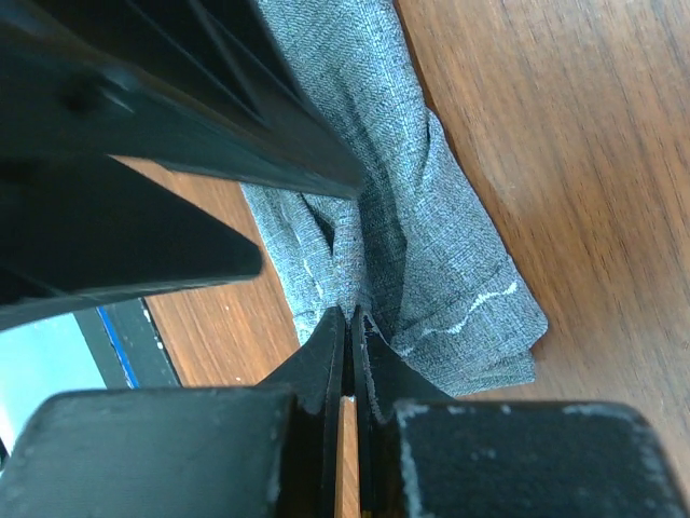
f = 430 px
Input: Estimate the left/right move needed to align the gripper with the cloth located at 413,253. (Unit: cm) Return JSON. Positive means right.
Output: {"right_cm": 2.2}
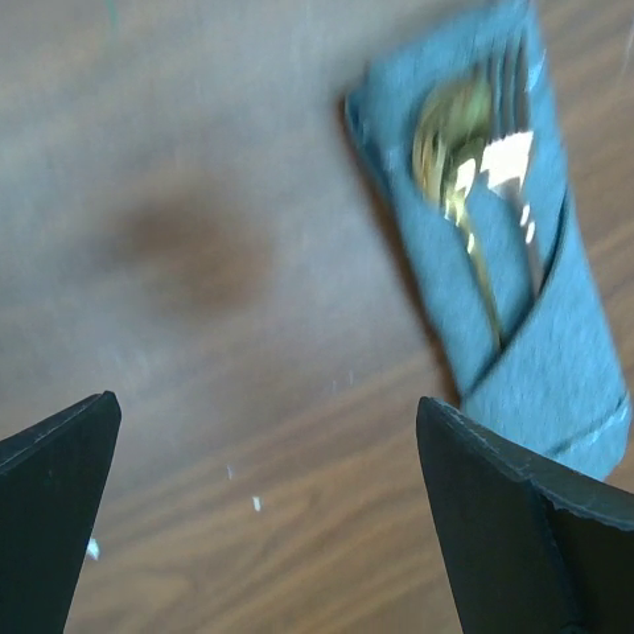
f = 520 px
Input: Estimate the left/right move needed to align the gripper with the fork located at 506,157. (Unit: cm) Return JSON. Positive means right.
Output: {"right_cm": 9.8}
